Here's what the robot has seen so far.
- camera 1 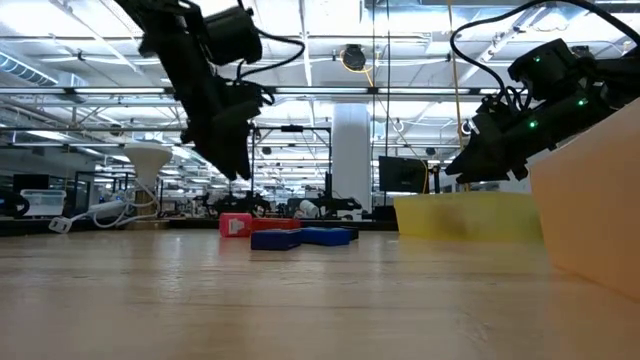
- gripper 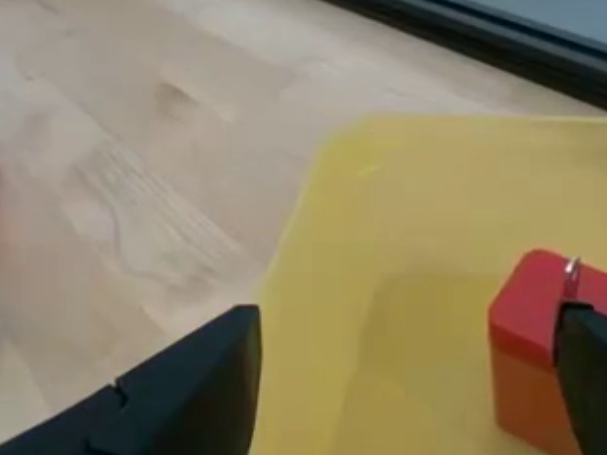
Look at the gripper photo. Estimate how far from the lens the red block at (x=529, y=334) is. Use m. 0.147 meters
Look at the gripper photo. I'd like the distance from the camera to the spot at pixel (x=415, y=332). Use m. 0.220 meters
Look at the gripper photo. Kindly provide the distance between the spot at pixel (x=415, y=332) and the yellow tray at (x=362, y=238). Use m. 0.038 meters
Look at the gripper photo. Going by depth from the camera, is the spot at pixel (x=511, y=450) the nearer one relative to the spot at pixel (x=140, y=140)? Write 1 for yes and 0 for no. 1
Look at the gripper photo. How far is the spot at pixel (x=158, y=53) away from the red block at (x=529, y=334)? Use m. 0.326 meters
